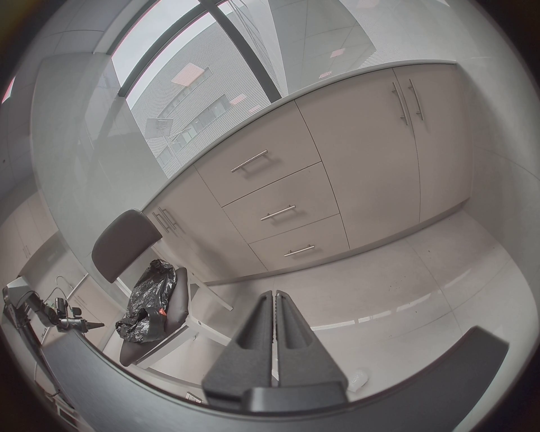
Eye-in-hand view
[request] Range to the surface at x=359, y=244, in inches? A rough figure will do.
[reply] Approximately 24 inches
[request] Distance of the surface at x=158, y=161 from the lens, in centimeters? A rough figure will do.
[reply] Approximately 117 centimeters
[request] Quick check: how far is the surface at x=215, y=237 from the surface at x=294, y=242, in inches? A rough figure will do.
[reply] Approximately 16 inches
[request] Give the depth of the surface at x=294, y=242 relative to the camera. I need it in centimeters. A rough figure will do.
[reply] Approximately 66 centimeters
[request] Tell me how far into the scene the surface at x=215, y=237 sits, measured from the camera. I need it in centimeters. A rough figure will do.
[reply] Approximately 73 centimeters
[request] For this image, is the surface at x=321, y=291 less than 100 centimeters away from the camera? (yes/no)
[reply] Yes
